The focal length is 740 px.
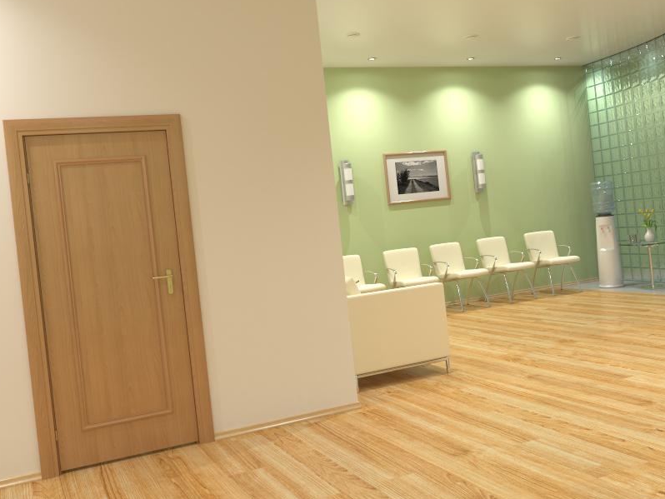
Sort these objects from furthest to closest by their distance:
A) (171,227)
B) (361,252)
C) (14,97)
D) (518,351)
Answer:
1. (361,252)
2. (518,351)
3. (171,227)
4. (14,97)

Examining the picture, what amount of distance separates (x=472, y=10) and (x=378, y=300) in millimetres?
3503

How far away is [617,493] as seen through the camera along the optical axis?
326 cm

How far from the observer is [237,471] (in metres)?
4.17

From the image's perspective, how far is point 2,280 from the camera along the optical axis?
438 cm

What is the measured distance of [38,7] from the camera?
4455 mm

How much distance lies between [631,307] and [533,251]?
7.72 feet

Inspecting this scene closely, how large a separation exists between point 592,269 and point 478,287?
6.91 feet

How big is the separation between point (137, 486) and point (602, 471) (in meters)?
2.44

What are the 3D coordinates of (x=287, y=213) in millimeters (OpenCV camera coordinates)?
(-308, -245, 5051)

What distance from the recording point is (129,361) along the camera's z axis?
466cm

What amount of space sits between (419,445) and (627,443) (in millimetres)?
1132

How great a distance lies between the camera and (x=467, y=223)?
1043cm

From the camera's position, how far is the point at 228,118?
16.1 feet

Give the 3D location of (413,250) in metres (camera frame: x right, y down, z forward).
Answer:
(1.09, 0.01, 9.84)

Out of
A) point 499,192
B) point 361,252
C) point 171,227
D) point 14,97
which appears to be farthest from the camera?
point 499,192

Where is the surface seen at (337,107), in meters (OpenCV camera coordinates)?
(0.06, -1.87, 9.66)

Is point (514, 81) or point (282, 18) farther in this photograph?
point (514, 81)

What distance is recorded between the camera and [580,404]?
4711mm

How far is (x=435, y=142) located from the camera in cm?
1024

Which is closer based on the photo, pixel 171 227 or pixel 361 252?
pixel 171 227

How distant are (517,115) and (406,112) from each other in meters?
1.88

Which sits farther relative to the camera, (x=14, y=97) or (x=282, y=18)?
(x=282, y=18)
